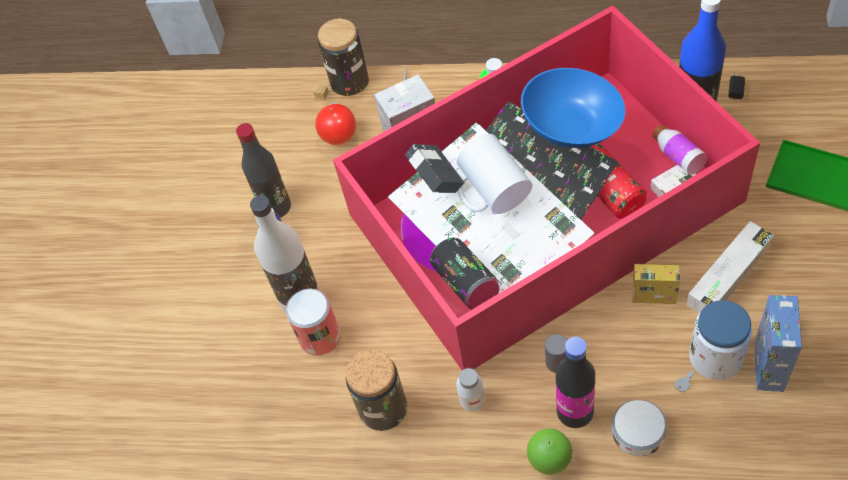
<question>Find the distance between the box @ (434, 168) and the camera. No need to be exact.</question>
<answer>1.8 metres</answer>
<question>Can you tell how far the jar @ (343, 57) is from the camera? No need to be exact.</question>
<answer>2.0 metres</answer>
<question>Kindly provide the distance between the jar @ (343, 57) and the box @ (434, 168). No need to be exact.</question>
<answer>0.4 metres</answer>
